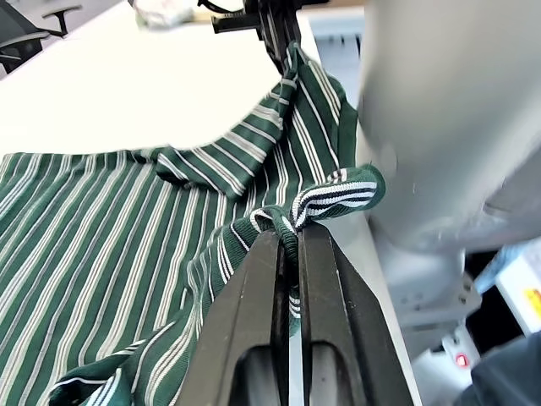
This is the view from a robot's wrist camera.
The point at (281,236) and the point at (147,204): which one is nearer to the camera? point at (281,236)
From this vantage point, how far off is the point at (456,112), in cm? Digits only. 15.4
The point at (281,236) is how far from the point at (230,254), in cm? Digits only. 4.1
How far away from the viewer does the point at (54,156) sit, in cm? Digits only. 31.8
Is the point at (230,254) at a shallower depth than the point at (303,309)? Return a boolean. false
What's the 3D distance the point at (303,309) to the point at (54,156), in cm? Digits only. 39.7
